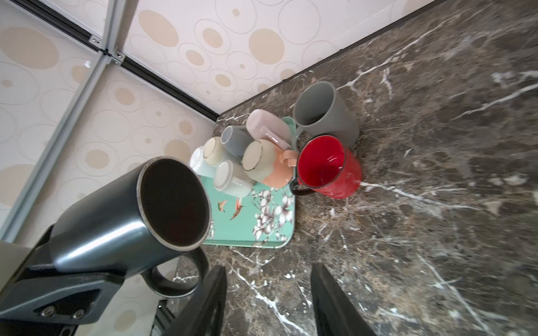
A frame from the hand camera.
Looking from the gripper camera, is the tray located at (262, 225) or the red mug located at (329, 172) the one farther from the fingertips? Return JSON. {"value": "tray"}
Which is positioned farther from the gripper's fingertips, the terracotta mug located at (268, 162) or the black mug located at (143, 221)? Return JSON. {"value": "terracotta mug"}
